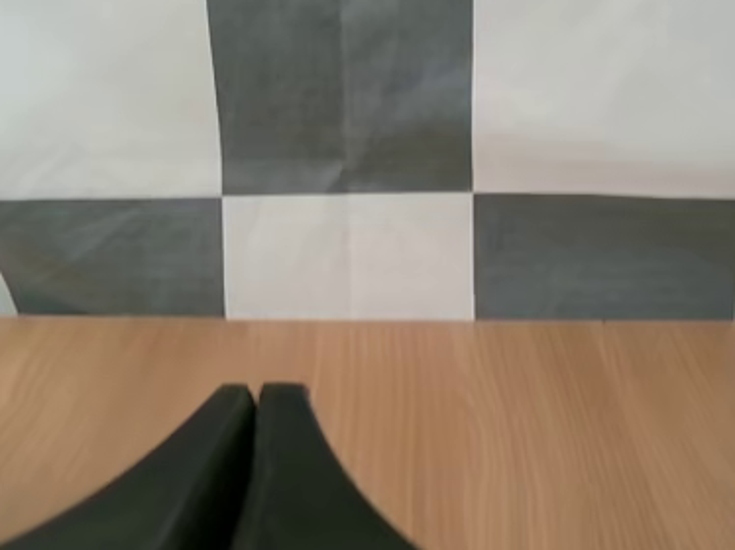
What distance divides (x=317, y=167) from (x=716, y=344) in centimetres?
25.6

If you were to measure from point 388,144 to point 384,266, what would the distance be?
0.252 ft

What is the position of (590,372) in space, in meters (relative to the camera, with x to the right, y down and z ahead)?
(0.123, 0.053, 0.430)

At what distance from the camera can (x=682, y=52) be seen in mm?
410

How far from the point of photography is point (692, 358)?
17.25 inches

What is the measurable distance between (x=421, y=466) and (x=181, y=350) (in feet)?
0.559

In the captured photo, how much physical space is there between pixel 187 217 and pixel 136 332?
0.260 ft

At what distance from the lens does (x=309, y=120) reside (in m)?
0.458

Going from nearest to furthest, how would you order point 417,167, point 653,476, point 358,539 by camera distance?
point 358,539 < point 653,476 < point 417,167

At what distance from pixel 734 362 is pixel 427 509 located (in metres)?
0.206

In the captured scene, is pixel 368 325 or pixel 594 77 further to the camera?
pixel 368 325

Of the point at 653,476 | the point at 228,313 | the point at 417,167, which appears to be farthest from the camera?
the point at 228,313

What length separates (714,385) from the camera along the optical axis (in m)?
0.416

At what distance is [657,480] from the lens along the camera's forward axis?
1.172ft

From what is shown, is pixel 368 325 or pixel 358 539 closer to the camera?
pixel 358 539

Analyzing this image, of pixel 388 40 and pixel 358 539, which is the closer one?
pixel 358 539

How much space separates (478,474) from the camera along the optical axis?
365 millimetres

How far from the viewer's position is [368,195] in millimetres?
470

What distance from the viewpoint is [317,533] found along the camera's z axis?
2.86 inches

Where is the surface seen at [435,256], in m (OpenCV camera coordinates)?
(0.042, -0.012, 0.477)

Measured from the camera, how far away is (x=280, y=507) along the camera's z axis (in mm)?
79

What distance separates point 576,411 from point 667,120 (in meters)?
0.170

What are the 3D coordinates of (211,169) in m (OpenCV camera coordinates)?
(-0.098, -0.066, 0.472)
